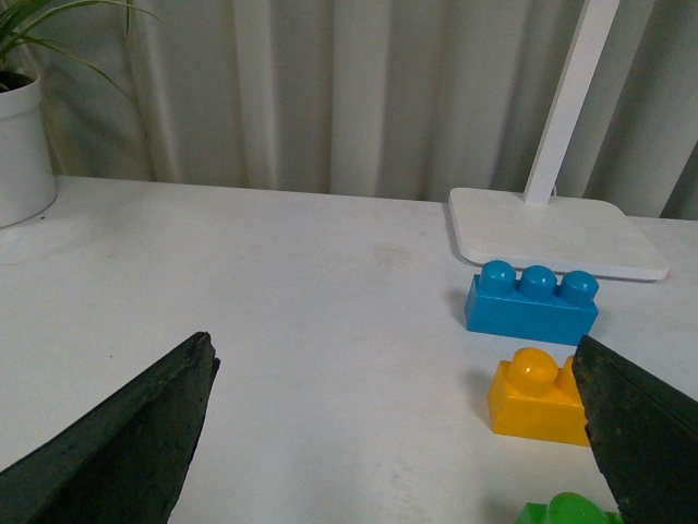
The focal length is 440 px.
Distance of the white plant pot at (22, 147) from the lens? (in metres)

0.452 metres

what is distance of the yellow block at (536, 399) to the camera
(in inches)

10.3 inches

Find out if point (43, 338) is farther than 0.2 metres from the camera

Yep

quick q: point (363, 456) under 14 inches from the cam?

Yep

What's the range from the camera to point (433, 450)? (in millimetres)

271 millimetres

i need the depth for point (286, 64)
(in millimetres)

549 millimetres

